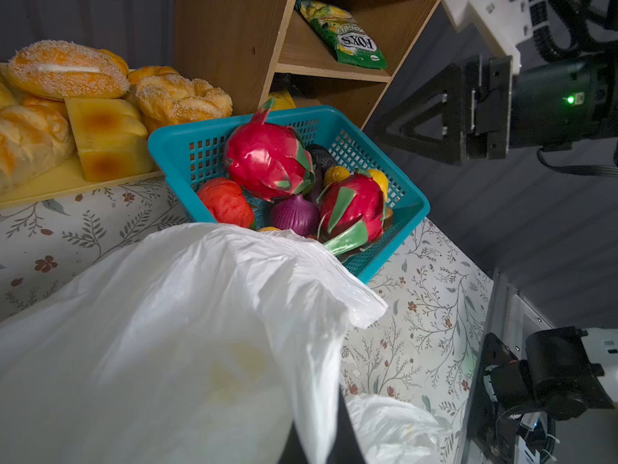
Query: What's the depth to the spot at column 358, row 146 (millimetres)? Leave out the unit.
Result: 493
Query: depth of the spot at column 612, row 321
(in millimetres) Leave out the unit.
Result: 524
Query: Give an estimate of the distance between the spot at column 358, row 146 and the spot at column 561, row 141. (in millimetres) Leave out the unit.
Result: 331
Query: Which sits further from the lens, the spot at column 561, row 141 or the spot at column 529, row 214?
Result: spot at column 529, row 214
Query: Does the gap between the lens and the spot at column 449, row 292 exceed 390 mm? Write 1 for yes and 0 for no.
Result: 1
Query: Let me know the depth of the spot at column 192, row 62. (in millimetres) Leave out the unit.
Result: 457
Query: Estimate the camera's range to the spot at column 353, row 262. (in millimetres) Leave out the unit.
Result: 349
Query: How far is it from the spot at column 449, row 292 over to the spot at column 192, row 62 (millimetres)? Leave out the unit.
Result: 617
